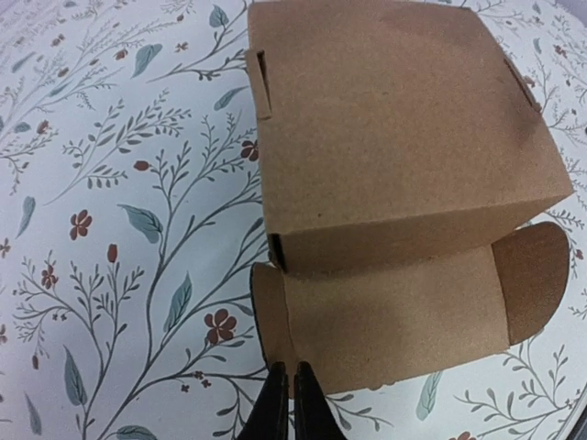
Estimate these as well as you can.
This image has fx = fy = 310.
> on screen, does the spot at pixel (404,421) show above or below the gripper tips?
In the image, the spot at pixel (404,421) is below the gripper tips.
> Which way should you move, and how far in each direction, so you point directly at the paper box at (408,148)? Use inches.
The in-plane displacement between the gripper axis and the paper box at (408,148) amounts to 1.3 inches to the right and 2.7 inches up.
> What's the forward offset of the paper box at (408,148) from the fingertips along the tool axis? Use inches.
Moving straight along its axis, the tool tip reaches the level of the paper box at (408,148) after 0.9 inches.
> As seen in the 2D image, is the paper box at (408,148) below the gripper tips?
No.
